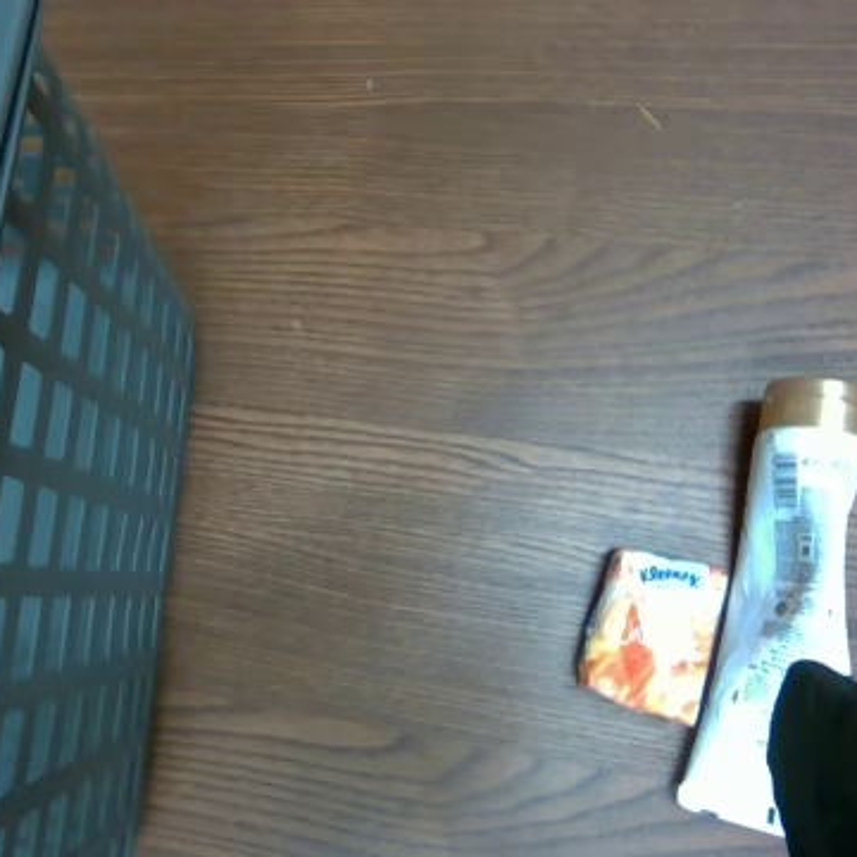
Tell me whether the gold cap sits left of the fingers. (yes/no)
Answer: no
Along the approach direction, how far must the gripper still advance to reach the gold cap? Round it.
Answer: 26 cm
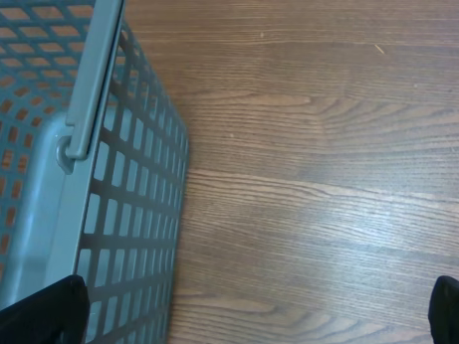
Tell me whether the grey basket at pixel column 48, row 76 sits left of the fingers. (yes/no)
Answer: yes
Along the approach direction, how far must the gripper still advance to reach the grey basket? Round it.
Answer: 36 cm
